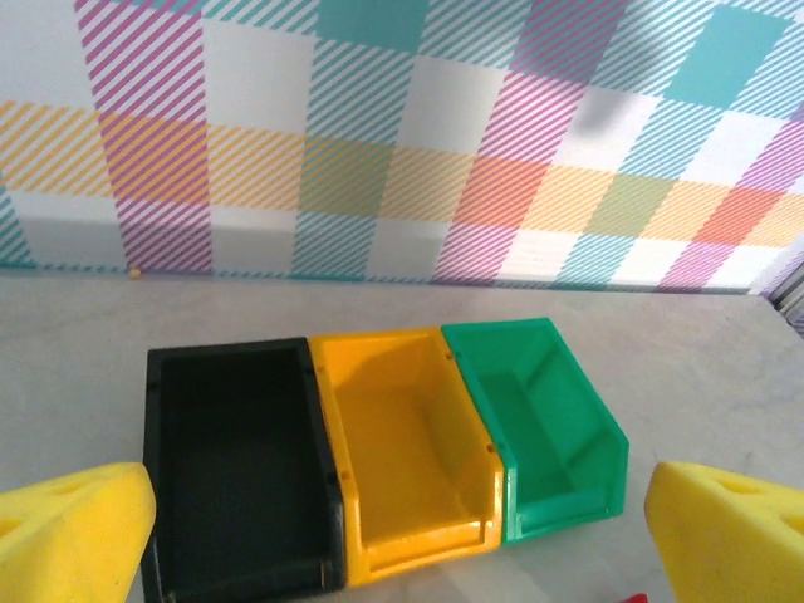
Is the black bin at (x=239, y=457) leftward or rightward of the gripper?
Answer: left
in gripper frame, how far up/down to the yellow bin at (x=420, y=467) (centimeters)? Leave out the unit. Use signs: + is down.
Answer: 24.7
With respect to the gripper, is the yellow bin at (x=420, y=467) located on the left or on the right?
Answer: right
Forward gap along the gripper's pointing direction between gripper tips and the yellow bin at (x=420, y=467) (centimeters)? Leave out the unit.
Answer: 25.7
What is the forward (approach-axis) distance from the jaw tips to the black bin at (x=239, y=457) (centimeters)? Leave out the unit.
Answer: 23.8
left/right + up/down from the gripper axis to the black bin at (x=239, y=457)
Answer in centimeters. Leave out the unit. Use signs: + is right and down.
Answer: -12.7, 21.8
